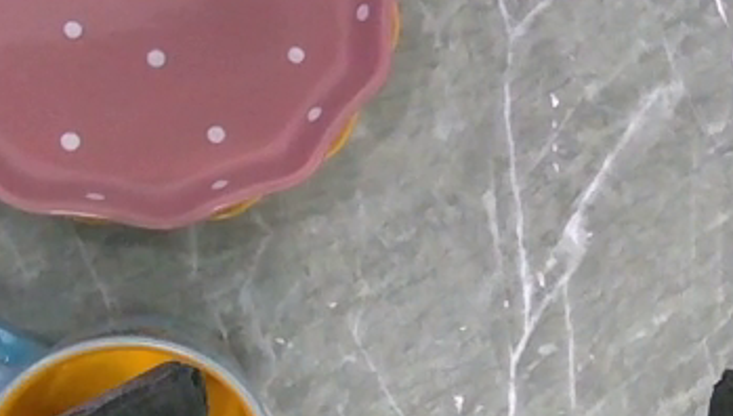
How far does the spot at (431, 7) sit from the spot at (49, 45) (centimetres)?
15.7

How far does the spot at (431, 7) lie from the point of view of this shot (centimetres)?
40.8

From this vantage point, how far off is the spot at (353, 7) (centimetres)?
37.1

